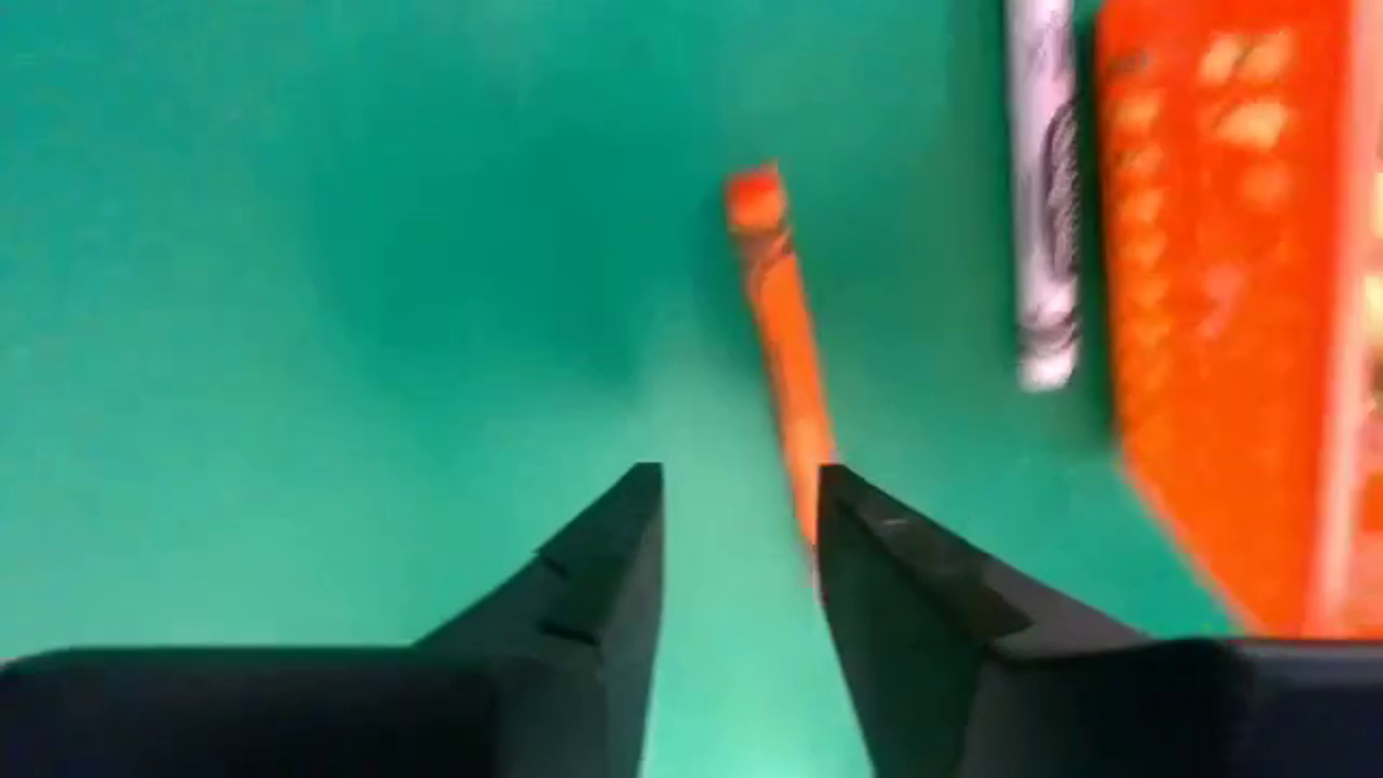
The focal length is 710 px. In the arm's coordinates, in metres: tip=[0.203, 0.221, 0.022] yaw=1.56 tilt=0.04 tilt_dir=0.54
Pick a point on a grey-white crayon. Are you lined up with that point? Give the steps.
Grey-white crayon: at (1044, 195)
Going straight down, the gripper lands at: (740, 431)
Gap right in the picture ≈ 0.049 m
Gap up in the picture ≈ 0.044 m
Picture right, in the arm's axes = (cos(yaw), sin(yaw)) = (cos(1.56), sin(1.56)) = (0.011, 1.000)
Picture up, in the arm's axes = (-sin(yaw), cos(yaw)) = (-1.000, 0.011)
Move = gap right · picture right + gap up · picture up = 0.049 · (0.011, 1.000) + 0.044 · (-1.000, 0.011) = (-0.043, 0.049) m
Target = tip + move = (0.203, 0.221) + (-0.043, 0.049) = (0.160, 0.270) m
Length of the move = √((-0.043)² + 0.049²) = 0.065 m
Lined up (within 0.02 m)? 0.065 ≥ 0.02, so no
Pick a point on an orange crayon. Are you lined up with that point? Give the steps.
Orange crayon: at (779, 325)
Going straight down, the gripper lands at: (740, 431)
Gap right in the picture ≈ 0.006 m
Gap up in the picture ≈ 0.021 m
Picture right, in the arm's axes = (cos(yaw), sin(yaw)) = (cos(1.56), sin(1.56)) = (0.011, 1.000)
Picture up, in the arm's axes = (-sin(yaw), cos(yaw)) = (-1.000, 0.011)
Move = gap right · picture right + gap up · picture up = 0.006 · (0.011, 1.000) + 0.021 · (-1.000, 0.011) = (-0.021, 0.006) m
Target = tip + move = (0.203, 0.221) + (-0.021, 0.006) = (0.182, 0.227) m
Length of the move = √((-0.021)² + 0.006²) = 0.022 m
Lined up (within 0.02 m)? 0.022 ≥ 0.02, so no
